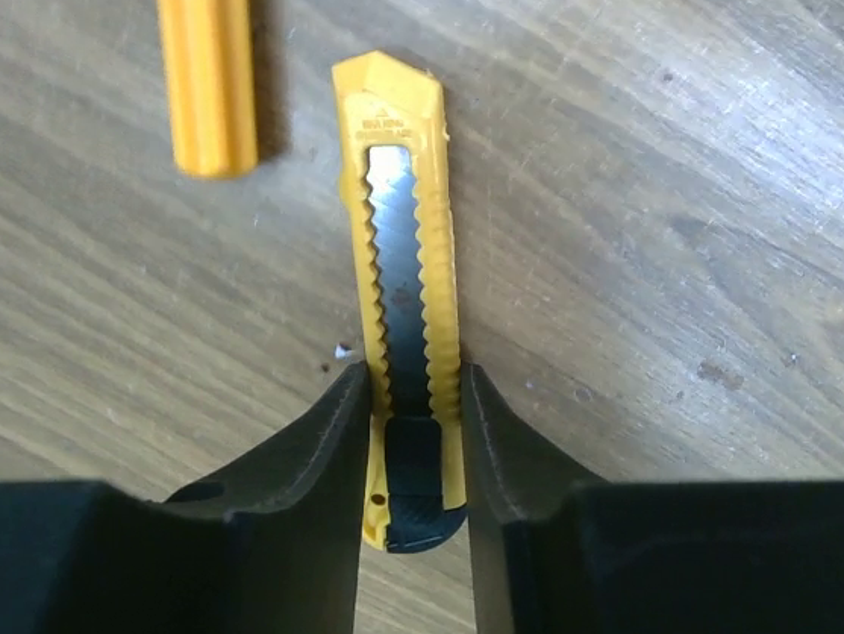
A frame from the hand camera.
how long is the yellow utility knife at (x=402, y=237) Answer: 4.7 inches
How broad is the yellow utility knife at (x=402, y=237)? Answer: 0.9 inches
